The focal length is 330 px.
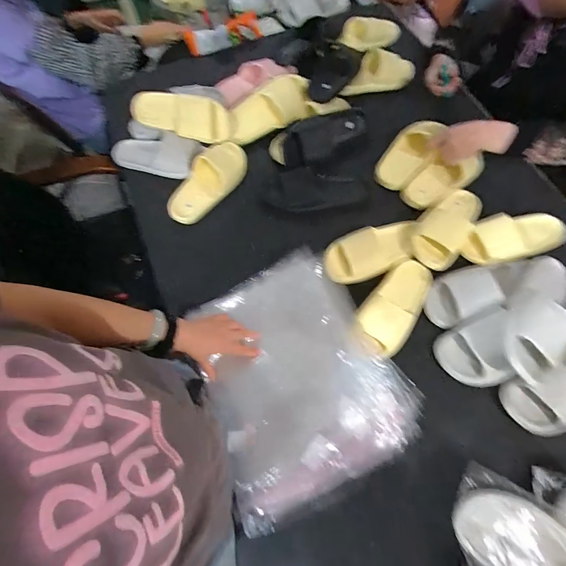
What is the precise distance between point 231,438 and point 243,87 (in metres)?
0.930

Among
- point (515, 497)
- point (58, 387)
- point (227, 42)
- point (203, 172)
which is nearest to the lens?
point (58, 387)

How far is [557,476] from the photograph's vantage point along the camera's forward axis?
0.549 m

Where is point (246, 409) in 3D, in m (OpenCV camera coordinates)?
(-0.070, 0.239, 0.626)

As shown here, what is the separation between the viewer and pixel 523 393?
24.09 inches

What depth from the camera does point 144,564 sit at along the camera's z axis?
245mm

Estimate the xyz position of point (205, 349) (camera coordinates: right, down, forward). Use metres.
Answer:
(-0.147, 0.126, 0.627)

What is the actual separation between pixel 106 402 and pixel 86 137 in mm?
1317

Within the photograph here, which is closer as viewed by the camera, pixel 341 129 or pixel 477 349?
pixel 477 349

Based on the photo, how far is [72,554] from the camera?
20.1 centimetres

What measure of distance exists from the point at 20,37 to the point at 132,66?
283mm

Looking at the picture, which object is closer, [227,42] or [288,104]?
[288,104]

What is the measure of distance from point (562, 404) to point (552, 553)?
0.773 feet

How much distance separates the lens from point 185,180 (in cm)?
85.4

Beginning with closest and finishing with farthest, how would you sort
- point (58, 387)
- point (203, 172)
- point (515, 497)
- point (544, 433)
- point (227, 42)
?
point (58, 387), point (515, 497), point (544, 433), point (203, 172), point (227, 42)

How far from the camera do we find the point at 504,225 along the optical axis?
2.460 feet

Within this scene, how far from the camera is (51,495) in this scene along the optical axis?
0.209 meters

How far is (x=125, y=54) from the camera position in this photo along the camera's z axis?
1.029 m

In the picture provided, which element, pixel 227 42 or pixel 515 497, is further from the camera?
pixel 227 42

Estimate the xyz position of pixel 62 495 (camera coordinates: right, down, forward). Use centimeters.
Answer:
(-14.3, 13.8, 21.5)

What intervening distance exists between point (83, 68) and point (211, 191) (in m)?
0.607

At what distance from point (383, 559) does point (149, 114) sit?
3.572 feet

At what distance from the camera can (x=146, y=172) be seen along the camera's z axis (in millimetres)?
880
